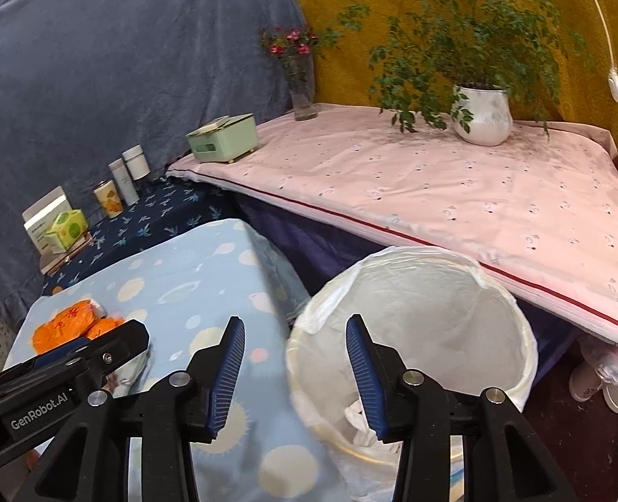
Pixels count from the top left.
Prompt: Depth check: which is nearer the camera, the white bag @ (422, 308) or the pink-covered bench @ (454, 183)?
[1] the white bag
[2] the pink-covered bench
Response: [1] the white bag

Prompt: how about the flower vase @ (302, 91), is it farther than 2m from the camera
[1] No
[2] Yes
Response: [1] No

Prompt: Give me the range from the camera to the surface at (113, 91).
[1] 0.25m
[2] 0.14m
[3] 0.43m
[4] 0.76m
Response: [4] 0.76m

Prompt: the depth at the green tissue box @ (224, 137)?
[1] 1.46m
[2] 0.72m
Response: [2] 0.72m

Prompt: Which of the surface at (179, 179) and the potted plant @ (482, 114) is at the greater distance from the camera?
[1] the potted plant @ (482, 114)
[2] the surface at (179, 179)
Response: [2] the surface at (179, 179)

Prompt: Along the viewing direction, how far away is the surface at (311, 203)?
[1] 0.26m
[2] 0.14m
[3] 0.88m
[4] 0.48m
Response: [4] 0.48m

Prompt: Please report the distance between the lens and the surface at (455, 62).
[1] 0.52m
[2] 0.35m
Response: [1] 0.52m

Prompt: Camera-to-surface at (280, 120) range?
[1] 2.51m
[2] 1.16m
Response: [2] 1.16m

